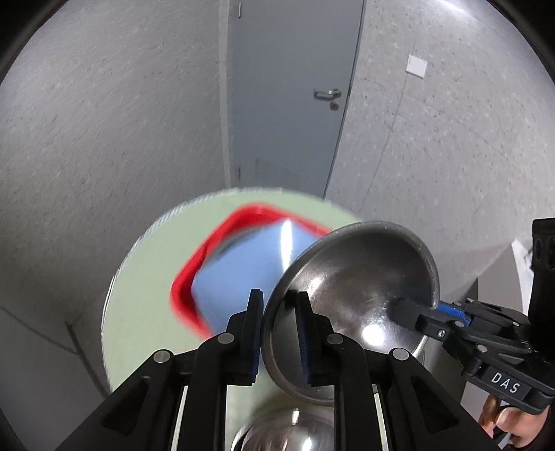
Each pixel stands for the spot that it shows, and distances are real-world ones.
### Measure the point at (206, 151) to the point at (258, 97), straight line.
~0.504 metres

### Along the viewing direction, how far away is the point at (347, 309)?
~0.138 metres

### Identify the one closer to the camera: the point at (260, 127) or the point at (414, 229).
the point at (414, 229)

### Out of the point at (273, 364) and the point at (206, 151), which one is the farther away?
the point at (206, 151)

